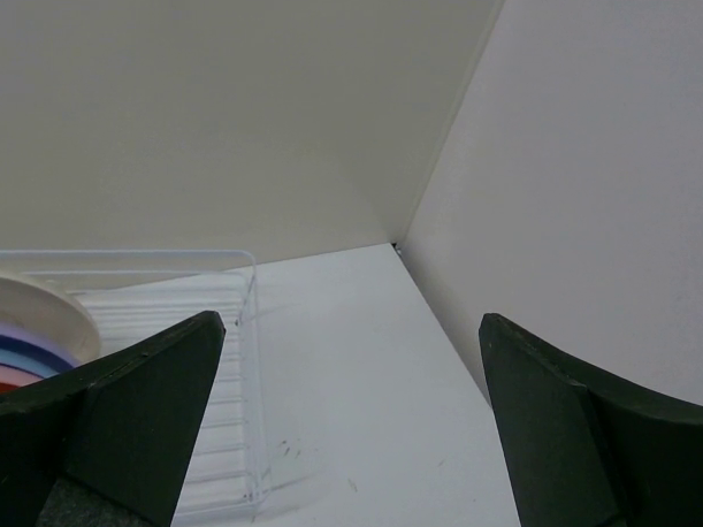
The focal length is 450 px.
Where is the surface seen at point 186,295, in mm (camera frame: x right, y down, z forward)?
(-237, 46, 658)

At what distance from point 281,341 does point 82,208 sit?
0.974 ft

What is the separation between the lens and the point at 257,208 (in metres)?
0.64

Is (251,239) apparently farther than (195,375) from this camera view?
Yes

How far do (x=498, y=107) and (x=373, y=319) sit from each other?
0.35 m

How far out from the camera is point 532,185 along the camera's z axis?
55.4 cm

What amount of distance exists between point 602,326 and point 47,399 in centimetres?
53.6

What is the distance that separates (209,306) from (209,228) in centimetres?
11.3

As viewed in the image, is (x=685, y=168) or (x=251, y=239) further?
(x=251, y=239)

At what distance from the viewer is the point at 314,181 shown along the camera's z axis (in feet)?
2.10

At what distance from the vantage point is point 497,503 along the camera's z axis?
552 millimetres

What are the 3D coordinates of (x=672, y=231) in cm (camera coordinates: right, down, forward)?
(30.4, -3.0, 41.4)

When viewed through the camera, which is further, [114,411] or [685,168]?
[685,168]

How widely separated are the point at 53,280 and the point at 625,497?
2.223 feet

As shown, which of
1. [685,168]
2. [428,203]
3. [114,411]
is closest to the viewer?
[114,411]

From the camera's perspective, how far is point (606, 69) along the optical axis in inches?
17.60

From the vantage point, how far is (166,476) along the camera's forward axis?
0.374 feet

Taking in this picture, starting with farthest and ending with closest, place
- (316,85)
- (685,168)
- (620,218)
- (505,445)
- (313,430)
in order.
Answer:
(313,430)
(316,85)
(620,218)
(685,168)
(505,445)

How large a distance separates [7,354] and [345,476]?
0.37 m

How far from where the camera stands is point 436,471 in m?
0.56

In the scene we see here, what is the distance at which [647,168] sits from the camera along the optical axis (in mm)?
426

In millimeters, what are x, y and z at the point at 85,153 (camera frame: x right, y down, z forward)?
(-281, -116, 482)

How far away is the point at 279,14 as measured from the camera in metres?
0.45
